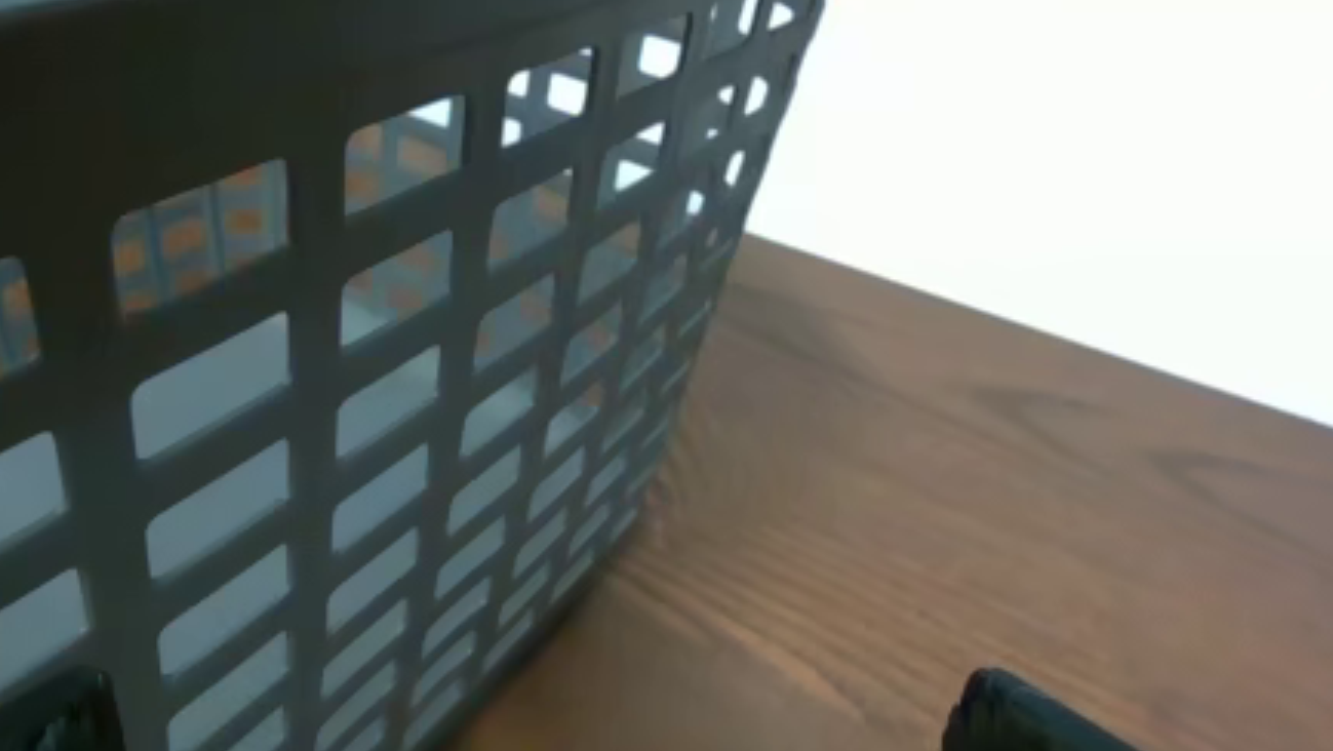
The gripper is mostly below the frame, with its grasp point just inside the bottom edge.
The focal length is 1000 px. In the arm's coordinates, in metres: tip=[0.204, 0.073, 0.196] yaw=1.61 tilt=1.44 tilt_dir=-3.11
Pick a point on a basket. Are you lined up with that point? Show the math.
Basket: at (303, 401)
Going straight down, the gripper lands: below the picture
Gap right in the picture ≈ -0.032 m
Gap up in the picture ≈ 0.059 m
Picture right, in the arm's axes = (cos(yaw), sin(yaw)) = (cos(1.61), sin(1.61)) = (-0.039, 0.999)
Picture up, in the arm's axes = (-sin(yaw), cos(yaw)) = (-0.999, -0.039)
Move = gap right × picture right + gap up × picture up = -0.032 × (-0.039, 0.999) + 0.059 × (-0.999, -0.039) = (-0.058, -0.034) m
Target = tip + move = (0.204, 0.073) + (-0.058, -0.034) = (0.146, 0.039) m
Length of the move = √((-0.058)² + (-0.034)²) = 0.067 m
Lined up (within 0.02 m)? 0.067 ≥ 0.02, so no
